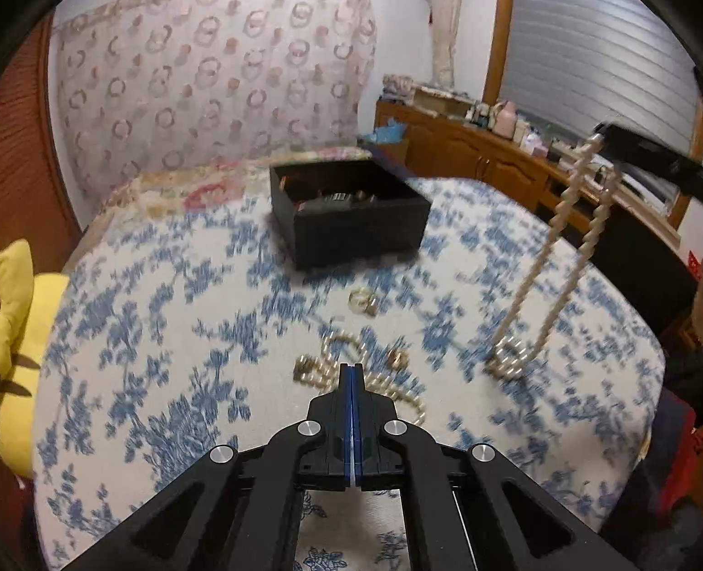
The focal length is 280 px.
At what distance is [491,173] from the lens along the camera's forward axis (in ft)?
4.29

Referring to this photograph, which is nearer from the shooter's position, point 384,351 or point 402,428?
point 402,428

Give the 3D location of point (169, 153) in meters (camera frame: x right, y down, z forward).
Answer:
(-1.243, -0.930, 1.468)

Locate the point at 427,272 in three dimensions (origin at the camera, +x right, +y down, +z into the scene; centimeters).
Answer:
(6.9, -1.2, 25.1)

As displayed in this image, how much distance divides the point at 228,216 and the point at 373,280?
7.57 inches

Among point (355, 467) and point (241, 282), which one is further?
point (241, 282)

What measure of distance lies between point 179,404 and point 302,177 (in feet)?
0.85

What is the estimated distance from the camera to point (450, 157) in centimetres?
152.3

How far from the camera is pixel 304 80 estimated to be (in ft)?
5.21

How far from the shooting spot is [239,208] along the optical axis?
0.32m

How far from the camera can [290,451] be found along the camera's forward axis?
0.219 feet

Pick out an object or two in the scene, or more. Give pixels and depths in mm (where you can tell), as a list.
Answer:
- wooden cabinet [491,162]: 1283 mm
- yellow plush toy [15,320]
- black open box [351,220]: 221 mm
- small earring [398,356]: 179 mm
- gold ring [363,300]
- blue floral cloth [169,311]: 191 mm

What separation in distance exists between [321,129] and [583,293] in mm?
2101

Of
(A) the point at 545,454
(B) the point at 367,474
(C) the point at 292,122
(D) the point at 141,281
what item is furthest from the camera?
(C) the point at 292,122

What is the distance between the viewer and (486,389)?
16.6cm

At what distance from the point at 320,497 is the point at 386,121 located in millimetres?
2315

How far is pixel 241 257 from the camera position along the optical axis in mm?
247

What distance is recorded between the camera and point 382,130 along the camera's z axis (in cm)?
172.1
